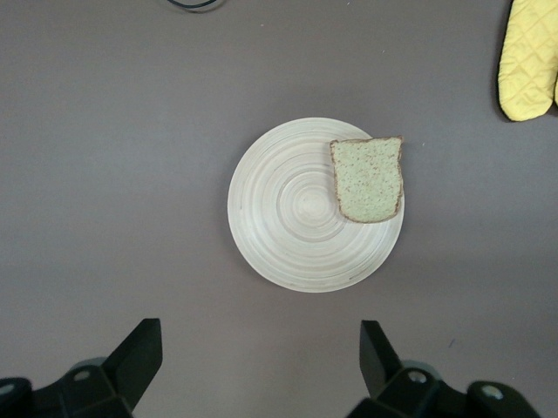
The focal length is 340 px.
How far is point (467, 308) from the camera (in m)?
0.630
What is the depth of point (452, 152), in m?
0.607
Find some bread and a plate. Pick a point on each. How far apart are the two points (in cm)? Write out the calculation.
Bread: at (369, 178), depth ≈ 56.5 cm
Plate: at (291, 232), depth ≈ 61.1 cm
Gap in the image plane ≈ 15.9 cm
Depth gap = 61.1 − 56.5 = 4.6 cm
Distance = √(gap in the image plane² + depth gap²) = √(15.9² + 4.6²) = 16.6 cm
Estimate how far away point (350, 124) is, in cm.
60.9
